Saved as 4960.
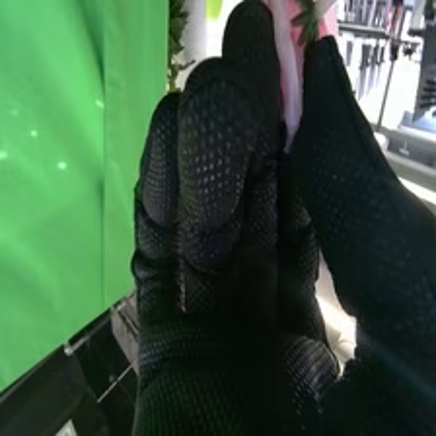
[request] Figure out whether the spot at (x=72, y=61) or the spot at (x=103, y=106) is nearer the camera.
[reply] The spot at (x=72, y=61).
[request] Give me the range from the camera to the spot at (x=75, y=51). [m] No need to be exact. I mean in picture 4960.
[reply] 0.91 m.
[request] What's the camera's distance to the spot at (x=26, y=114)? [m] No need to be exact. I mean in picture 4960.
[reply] 0.80 m.
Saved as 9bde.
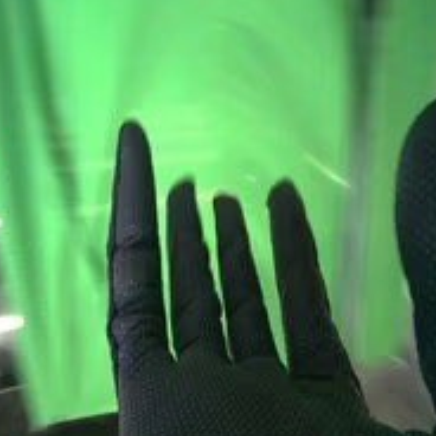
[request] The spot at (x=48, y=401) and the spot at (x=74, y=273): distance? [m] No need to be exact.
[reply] 0.33 m.
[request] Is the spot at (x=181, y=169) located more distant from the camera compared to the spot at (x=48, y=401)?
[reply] Nope.
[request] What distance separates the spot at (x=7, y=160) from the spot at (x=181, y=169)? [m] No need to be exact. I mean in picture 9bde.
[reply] 0.65 m.
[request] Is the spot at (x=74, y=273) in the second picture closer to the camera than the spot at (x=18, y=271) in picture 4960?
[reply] Nope.
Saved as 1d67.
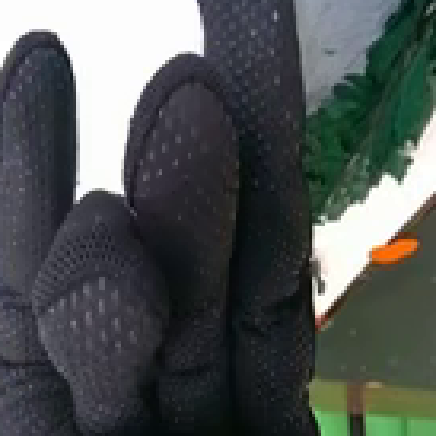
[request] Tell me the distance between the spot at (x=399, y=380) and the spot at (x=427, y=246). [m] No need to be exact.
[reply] 0.19 m.
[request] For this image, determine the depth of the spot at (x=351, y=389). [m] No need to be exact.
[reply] 0.39 m.
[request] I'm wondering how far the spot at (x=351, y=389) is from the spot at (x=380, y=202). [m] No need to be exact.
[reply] 0.24 m.
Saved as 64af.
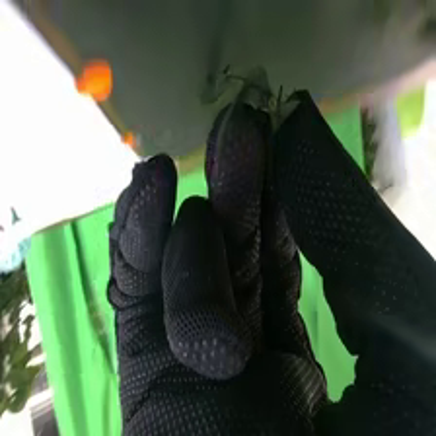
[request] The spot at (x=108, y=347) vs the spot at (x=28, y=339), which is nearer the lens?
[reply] The spot at (x=108, y=347).
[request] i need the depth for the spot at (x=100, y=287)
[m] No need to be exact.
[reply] 1.23 m.
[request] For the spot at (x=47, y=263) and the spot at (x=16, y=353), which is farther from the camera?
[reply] The spot at (x=16, y=353).
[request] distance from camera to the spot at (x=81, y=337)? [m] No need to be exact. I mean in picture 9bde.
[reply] 1.19 m.
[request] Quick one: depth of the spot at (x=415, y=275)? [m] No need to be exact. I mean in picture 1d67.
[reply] 0.22 m.
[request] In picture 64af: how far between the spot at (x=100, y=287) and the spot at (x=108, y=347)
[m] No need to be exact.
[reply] 0.20 m.
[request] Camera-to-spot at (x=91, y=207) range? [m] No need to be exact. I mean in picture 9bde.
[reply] 1.11 m.
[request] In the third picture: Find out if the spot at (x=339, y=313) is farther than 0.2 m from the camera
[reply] Yep.
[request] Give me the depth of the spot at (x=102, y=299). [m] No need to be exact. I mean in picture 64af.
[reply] 1.23 m.
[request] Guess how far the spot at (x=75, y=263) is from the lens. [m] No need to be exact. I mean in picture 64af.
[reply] 1.20 m.
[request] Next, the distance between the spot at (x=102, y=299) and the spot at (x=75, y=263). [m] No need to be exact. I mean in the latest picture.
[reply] 0.18 m.
